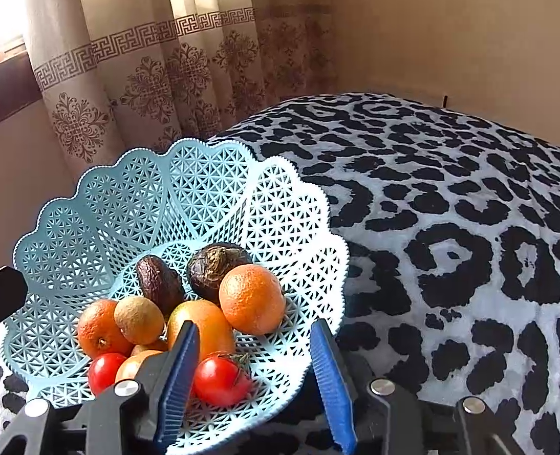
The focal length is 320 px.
### The surface at (365, 383) to the surface at (332, 105), how far? I need it in cm.
41.2

### Work out how far the surface at (215, 234) is from the surface at (447, 111). I need it in cm.
38.3

### which is nearer, the surface at (198, 317) or the surface at (332, 105)
surface at (198, 317)

### Estimate, in the real 3D scene, the distance from the surface at (198, 317) to the surface at (267, 351). I need it in cm.
4.2

### What's the distance from my viewpoint to the surface at (447, 111)? I need it in cm.
39.8

### What's the depth to the surface at (267, 351)? I need it in cm.
16.3

### hey which is further back, the surface at (365, 383) or the surface at (215, 172)
surface at (215, 172)

### Depth of the surface at (215, 234) from the viewer? I need it in cm.
24.0

